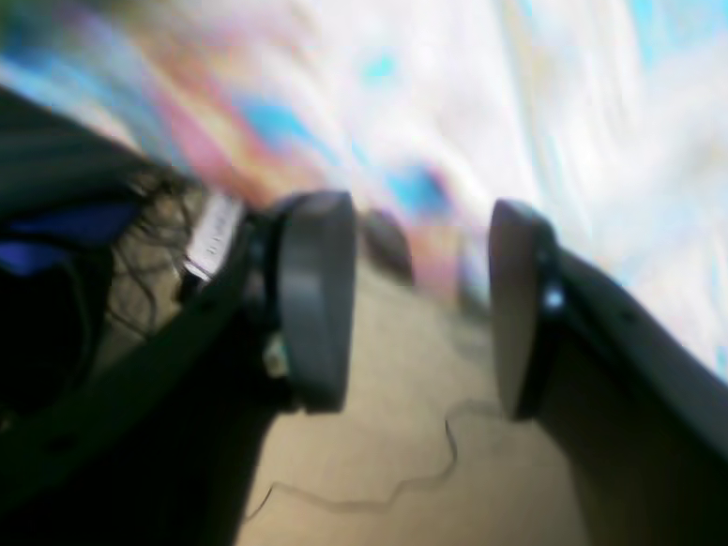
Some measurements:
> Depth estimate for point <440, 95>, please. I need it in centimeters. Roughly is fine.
It's roughly 13 centimeters from the lens.
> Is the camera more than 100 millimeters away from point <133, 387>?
No.
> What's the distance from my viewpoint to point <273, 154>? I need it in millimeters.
Somewhere near 139 millimeters.
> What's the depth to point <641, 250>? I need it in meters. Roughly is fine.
Roughly 0.13 meters from the viewpoint.
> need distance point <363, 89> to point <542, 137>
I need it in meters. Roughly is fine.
Close to 0.05 meters.
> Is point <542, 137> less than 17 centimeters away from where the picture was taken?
Yes.
